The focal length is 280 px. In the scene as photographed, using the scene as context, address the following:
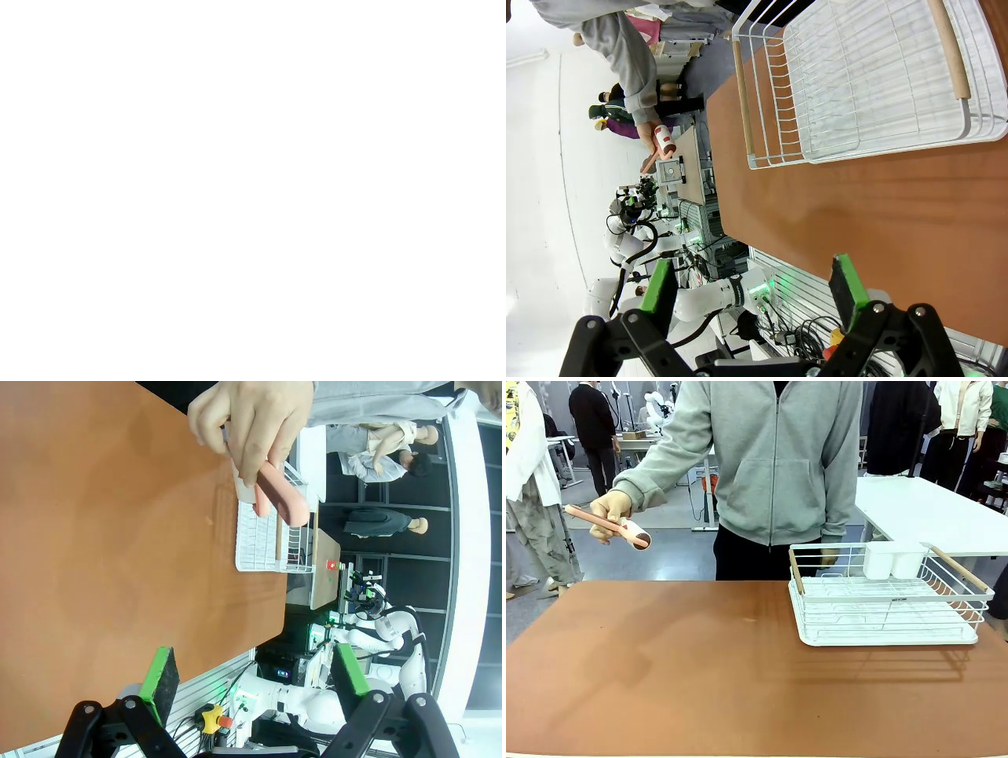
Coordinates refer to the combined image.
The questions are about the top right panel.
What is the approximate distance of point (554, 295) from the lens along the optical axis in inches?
107.99

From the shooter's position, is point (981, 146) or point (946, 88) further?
point (946, 88)

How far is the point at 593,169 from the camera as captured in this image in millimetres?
3060

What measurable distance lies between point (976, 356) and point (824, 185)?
0.466 meters

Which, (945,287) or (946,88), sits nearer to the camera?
(946,88)

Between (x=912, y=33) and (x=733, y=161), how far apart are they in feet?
2.520

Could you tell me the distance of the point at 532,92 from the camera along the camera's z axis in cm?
264.9

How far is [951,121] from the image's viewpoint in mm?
299

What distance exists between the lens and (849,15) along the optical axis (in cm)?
41.2

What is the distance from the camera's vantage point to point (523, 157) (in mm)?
2623

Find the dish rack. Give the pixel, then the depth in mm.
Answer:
(859, 78), 432 mm

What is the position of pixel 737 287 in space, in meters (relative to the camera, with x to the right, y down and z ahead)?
(-0.076, 0.358, 1.055)

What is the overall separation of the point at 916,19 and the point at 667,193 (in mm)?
2769

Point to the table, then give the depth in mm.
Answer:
[859, 213], 490 mm

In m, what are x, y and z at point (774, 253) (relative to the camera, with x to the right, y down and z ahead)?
(0.050, 0.176, 0.820)

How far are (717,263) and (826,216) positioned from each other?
72.41 inches

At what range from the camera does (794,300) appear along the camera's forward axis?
0.944 metres

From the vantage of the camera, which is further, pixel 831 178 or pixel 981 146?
pixel 831 178

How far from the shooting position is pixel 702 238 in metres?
2.133
